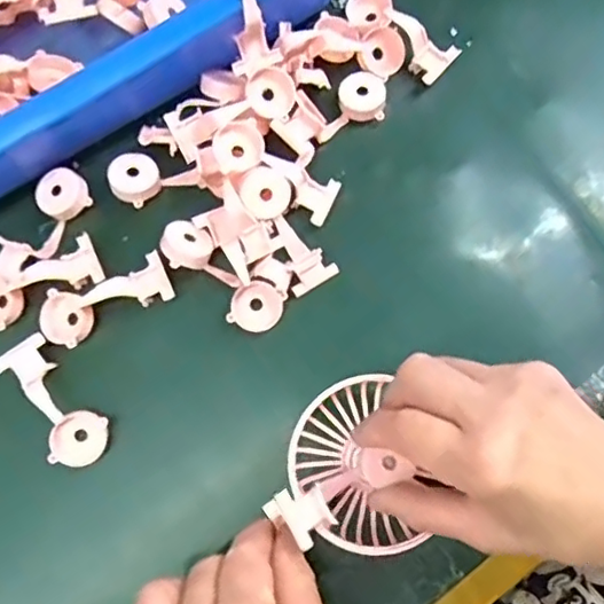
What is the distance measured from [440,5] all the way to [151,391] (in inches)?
11.81

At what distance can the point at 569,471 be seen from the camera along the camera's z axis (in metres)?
0.267

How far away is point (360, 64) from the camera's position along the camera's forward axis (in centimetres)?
40.8

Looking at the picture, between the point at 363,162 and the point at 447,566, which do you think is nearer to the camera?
the point at 447,566

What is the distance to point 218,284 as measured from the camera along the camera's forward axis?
38.9 cm

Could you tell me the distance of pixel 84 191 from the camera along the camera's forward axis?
0.391 m

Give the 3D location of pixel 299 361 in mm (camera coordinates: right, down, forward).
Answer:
(-1, 35, 387)

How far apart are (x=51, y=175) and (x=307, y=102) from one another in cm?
15.5

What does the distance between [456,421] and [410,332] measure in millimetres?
108

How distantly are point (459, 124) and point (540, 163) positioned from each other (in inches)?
2.18

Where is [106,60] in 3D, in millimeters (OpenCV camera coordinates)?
(-112, -139, 387)

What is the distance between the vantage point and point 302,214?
39.2 centimetres

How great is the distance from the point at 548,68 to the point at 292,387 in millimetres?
252

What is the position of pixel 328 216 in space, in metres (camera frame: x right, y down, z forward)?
(0.016, -0.051, 0.390)

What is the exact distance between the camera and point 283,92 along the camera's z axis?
1.265ft

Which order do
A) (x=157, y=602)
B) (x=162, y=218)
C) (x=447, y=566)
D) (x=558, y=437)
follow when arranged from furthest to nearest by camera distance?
(x=162, y=218), (x=447, y=566), (x=157, y=602), (x=558, y=437)

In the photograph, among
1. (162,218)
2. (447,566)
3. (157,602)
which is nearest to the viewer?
(157,602)

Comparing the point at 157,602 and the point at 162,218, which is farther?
the point at 162,218

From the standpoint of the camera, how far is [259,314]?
378 millimetres

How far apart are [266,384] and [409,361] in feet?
0.342

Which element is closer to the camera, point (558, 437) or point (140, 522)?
point (558, 437)

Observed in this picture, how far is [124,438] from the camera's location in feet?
1.224

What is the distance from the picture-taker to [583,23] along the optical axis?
40.8 centimetres
